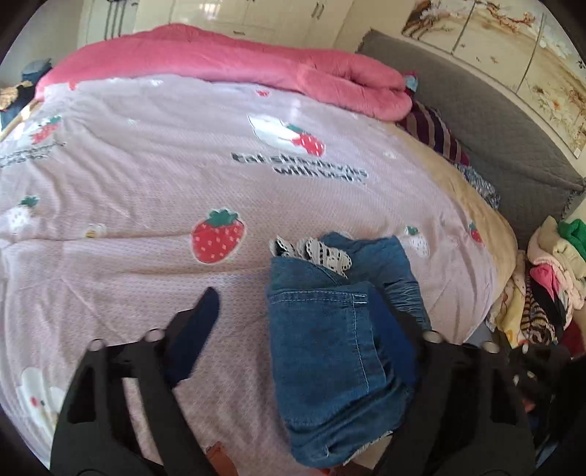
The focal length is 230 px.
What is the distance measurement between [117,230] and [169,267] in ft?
0.266

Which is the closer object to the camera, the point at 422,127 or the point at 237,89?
the point at 237,89

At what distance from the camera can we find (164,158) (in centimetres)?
27.1

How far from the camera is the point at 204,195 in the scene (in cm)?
26.0

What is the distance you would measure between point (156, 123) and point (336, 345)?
1.400 ft

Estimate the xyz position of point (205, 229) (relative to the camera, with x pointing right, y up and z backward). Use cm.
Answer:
(-9.4, 0.4, -23.3)

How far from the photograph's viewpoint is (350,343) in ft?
0.466

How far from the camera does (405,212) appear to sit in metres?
0.383

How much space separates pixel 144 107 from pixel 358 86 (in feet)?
2.650

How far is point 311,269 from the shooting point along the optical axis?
0.172 m

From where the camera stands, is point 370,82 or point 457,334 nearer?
point 457,334

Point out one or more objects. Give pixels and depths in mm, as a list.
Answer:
- strawberry quilt [154, 176]: 248 mm
- blue denim pants [330, 352]: 138 mm
- pink blanket [234, 55]: 495 mm

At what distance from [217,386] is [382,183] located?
0.434 m

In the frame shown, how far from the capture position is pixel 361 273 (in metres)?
0.229

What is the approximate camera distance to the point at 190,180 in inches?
10.43

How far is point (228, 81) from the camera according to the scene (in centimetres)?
52.1

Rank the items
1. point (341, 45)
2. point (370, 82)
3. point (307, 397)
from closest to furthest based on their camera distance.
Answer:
point (307, 397)
point (370, 82)
point (341, 45)

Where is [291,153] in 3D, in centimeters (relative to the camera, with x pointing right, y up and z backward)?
(-0.1, 13.8, -37.4)
